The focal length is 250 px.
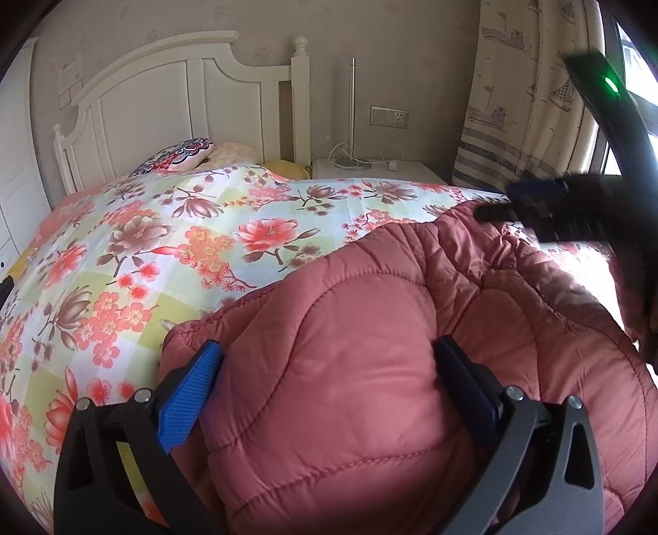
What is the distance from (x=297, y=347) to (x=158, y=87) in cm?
127.8

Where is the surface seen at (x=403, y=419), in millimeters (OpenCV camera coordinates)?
(29, 56, 82)

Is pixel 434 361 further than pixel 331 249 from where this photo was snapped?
No

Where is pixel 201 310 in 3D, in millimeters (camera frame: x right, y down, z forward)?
(-115, 36, 207)

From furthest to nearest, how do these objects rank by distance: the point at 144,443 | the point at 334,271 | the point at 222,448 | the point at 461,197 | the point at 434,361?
the point at 461,197 → the point at 334,271 → the point at 434,361 → the point at 222,448 → the point at 144,443

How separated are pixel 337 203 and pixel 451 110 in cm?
101.0

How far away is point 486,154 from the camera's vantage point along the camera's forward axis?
2.428 ft

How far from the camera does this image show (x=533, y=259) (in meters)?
0.126

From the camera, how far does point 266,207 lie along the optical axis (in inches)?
14.19

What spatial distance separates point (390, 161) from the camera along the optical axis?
0.925m

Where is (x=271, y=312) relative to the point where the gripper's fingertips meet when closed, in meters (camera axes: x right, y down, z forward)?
(-0.025, -0.017, -0.022)

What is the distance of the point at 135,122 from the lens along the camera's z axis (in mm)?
782

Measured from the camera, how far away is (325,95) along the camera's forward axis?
87.0 cm

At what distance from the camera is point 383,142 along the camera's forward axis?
1.017 meters

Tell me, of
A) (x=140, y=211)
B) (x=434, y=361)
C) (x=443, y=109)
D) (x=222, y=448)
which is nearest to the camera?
(x=222, y=448)

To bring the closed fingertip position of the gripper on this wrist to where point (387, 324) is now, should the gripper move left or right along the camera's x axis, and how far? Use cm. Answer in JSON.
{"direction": "right", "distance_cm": 2.6}

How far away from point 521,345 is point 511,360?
0.012 meters

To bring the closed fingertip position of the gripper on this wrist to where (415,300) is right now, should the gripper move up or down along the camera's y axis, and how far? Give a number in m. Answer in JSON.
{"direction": "up", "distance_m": 0.020}

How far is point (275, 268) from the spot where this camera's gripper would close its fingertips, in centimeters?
14.5

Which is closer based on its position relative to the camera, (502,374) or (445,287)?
(502,374)

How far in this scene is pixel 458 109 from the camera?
89.9 centimetres

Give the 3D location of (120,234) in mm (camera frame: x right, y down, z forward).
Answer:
(-245, -43, 222)

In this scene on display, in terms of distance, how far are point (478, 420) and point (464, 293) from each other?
73 mm

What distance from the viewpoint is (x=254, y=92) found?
81.5 cm

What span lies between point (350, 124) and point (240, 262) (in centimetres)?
92.8

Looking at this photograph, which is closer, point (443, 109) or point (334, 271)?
point (334, 271)

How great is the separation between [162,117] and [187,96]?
163 millimetres
